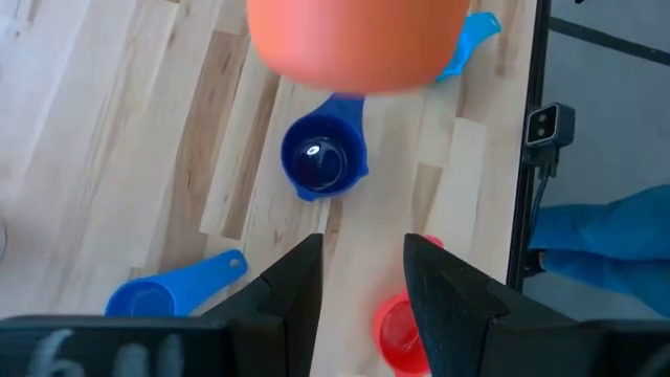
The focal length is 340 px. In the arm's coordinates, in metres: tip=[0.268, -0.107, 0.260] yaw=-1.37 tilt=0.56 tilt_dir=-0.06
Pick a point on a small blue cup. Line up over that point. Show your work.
Small blue cup: pixel (483, 25)
Going straight down, the gripper lands at: (308, 254)
Error right in the picture ~ 0.203 m
Error up in the picture ~ 0.270 m
Picture right, in the arm's axes = (cos(yaw), sin(yaw)) = (cos(-1.37), sin(-1.37)) = (0.199, -0.980)
Picture up, in the arm's axes = (-sin(yaw), cos(yaw)) = (0.980, 0.199)
Move = error right * picture right + error up * picture up = 0.203 * (0.199, -0.980) + 0.270 * (0.980, 0.199) = (0.305, -0.145) m
New position = tip + move = (0.268, -0.107) + (0.305, -0.145) = (0.573, -0.252) m
Length of the move = sqrt(0.305**2 + (-0.145)**2) = 0.338 m
Lined up before moving (within 0.02 m)? 0.338 >= 0.02, so no
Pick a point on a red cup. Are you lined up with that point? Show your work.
Red cup: pixel (396, 336)
Going straight down, the gripper lands at: (308, 254)
Error right in the picture ~ 0.095 m
Error up in the picture ~ -0.089 m
Picture right, in the arm's axes = (cos(yaw), sin(yaw)) = (cos(-1.37), sin(-1.37)) = (0.199, -0.980)
Picture up, in the arm's axes = (-sin(yaw), cos(yaw)) = (0.980, 0.199)
Move = error right * picture right + error up * picture up = 0.095 * (0.199, -0.980) + (-0.089) * (0.980, 0.199) = (-0.068, -0.111) m
New position = tip + move = (0.268, -0.107) + (-0.068, -0.111) = (0.200, -0.218) m
Length of the move = sqrt((-0.068)**2 + (-0.111)**2) = 0.130 m
Lined up (within 0.02 m)? 0.130 >= 0.02, so no
